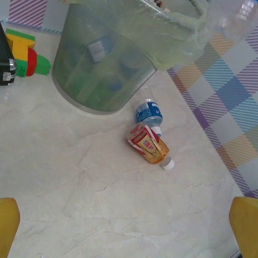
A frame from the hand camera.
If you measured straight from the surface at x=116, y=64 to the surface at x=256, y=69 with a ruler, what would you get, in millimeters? 516
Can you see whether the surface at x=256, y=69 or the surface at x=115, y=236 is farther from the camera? surface at x=256, y=69
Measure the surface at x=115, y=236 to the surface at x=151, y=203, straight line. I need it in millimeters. 113
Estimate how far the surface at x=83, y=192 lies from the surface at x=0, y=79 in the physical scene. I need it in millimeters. 270
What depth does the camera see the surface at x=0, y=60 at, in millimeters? 378
